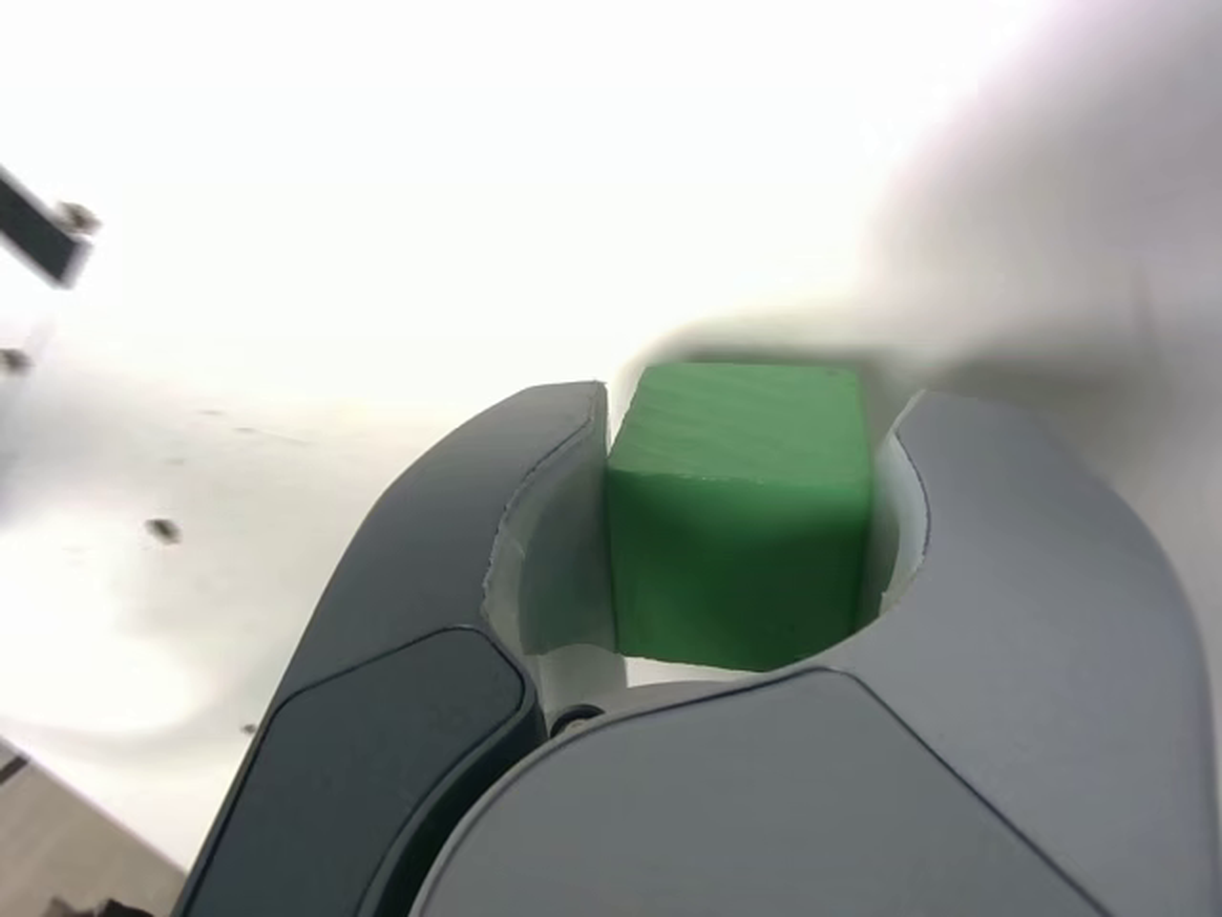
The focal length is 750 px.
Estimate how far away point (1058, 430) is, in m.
0.154
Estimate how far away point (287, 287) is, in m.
0.187
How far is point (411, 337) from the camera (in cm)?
18.5
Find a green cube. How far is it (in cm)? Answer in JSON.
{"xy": [739, 476], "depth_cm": 10.4}
